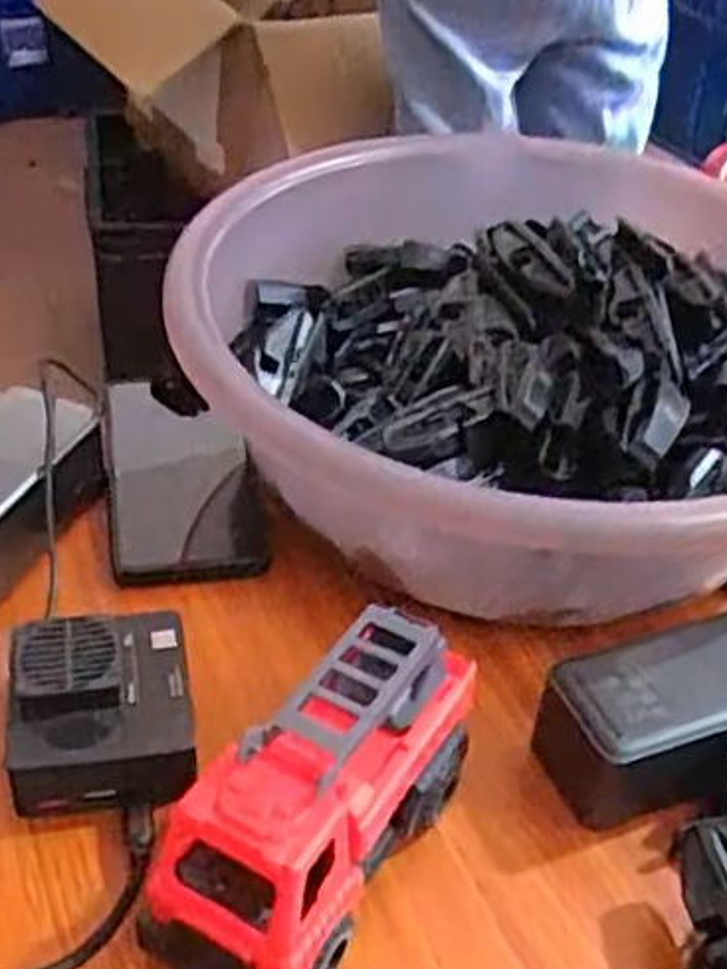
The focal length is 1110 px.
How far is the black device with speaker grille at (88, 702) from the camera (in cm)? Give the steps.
Endpoints: (100, 615), (100, 810)
True size ≈ 7.8 cm
Size in the image = 810 - 615 = 195 px
Depth = focal length * true size / size in the image = 1110 * 7.8 / 195 = 44.4 cm
